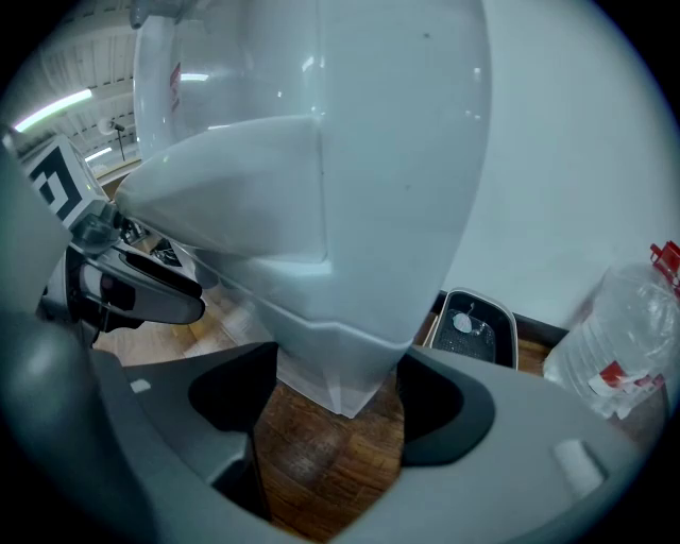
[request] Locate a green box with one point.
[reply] green box not found
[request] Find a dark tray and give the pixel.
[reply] 473,324
